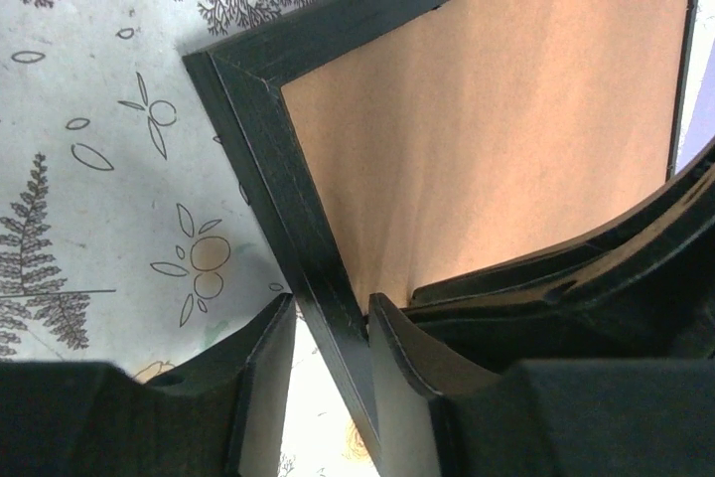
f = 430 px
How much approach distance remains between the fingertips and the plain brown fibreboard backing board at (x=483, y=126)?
approximately 8.4cm
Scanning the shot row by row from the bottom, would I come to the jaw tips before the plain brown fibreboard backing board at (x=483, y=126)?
yes
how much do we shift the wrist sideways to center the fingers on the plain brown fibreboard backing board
right: 6.8cm
